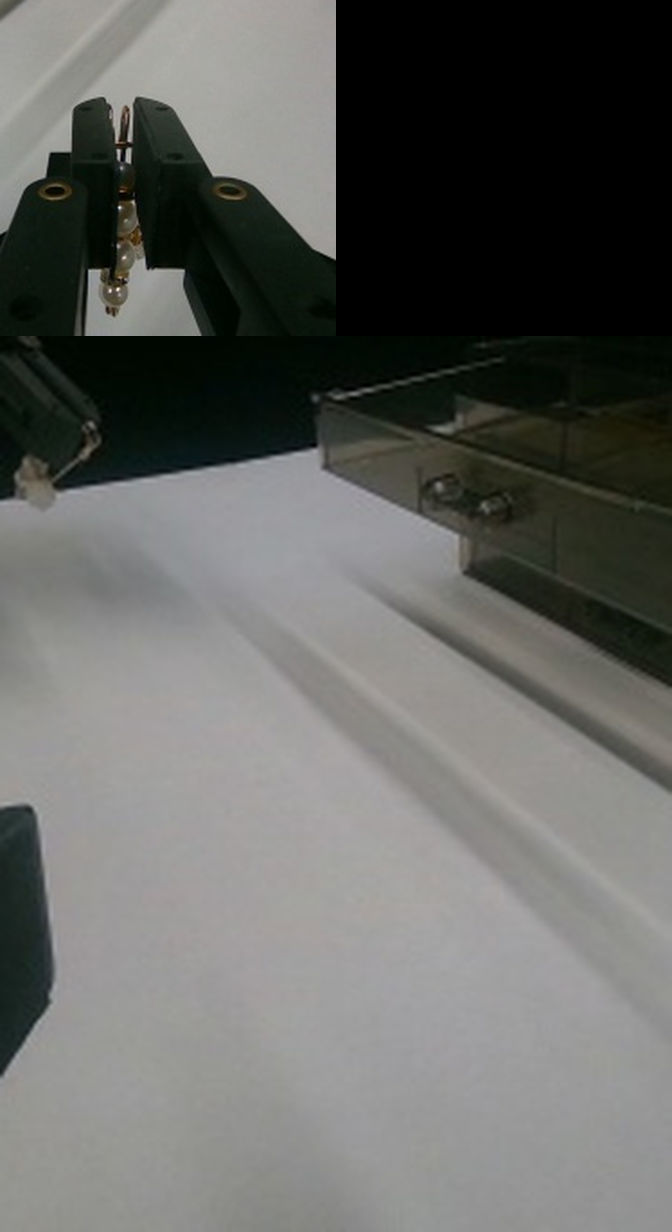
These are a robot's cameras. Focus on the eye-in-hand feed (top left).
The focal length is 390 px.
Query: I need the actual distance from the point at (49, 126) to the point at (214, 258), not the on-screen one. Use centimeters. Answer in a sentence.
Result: A straight line from the point at (49, 126) to the point at (214, 258) would be 14.9 cm long.
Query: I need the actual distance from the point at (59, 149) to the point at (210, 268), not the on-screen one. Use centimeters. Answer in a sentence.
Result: A straight line from the point at (59, 149) to the point at (210, 268) would be 13.5 cm long.
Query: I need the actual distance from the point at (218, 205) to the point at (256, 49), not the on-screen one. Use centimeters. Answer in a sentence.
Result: A straight line from the point at (218, 205) to the point at (256, 49) would be 20.5 cm long.
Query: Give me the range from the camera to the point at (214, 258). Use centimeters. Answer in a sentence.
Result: The range from the camera to the point at (214, 258) is 7.3 cm.
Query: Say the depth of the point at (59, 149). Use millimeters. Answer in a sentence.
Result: From the viewpoint of this photo, the point at (59, 149) is 194 mm away.
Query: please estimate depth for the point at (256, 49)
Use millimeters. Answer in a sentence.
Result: The point at (256, 49) appears at a camera distance of 258 mm.
